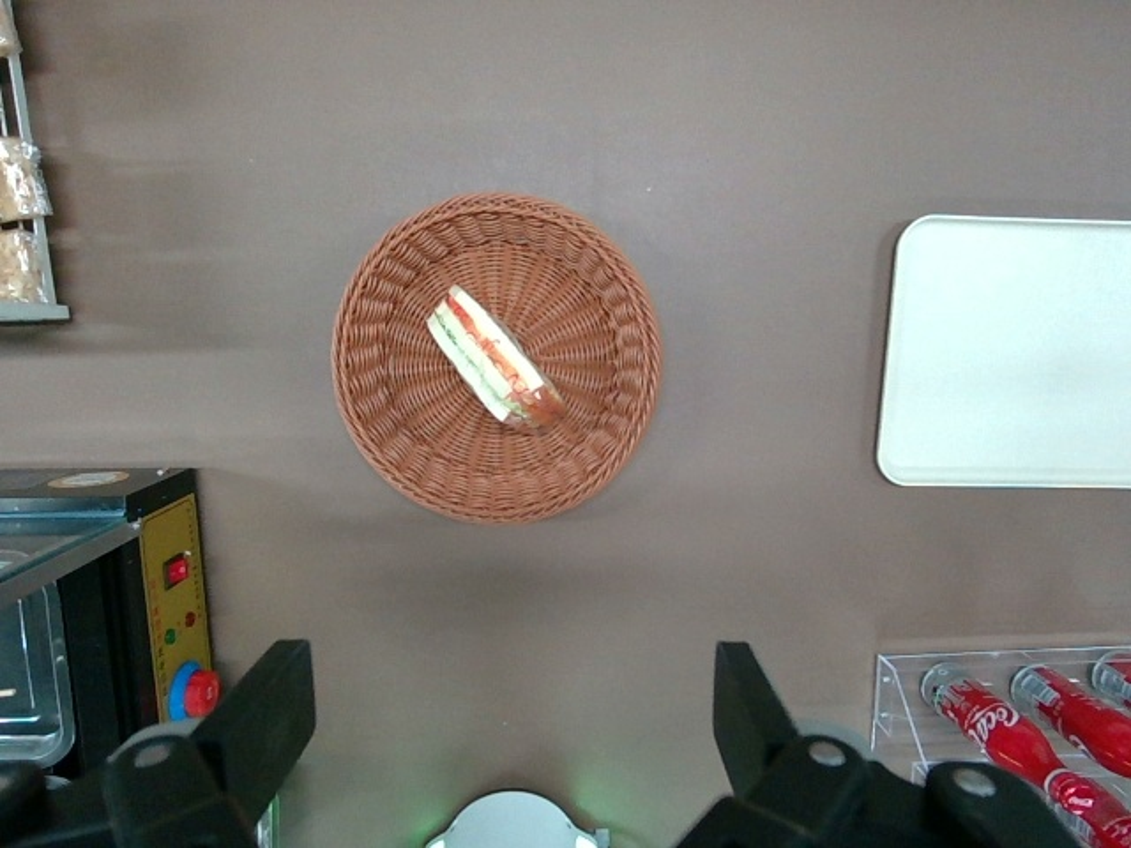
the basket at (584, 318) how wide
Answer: Around 11.6 in, I'd say.
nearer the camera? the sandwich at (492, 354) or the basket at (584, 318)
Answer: The closer one is the sandwich.
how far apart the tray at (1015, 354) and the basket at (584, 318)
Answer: The distance is about 17.1 in.
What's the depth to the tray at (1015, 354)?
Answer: Roughly 26.8 in.
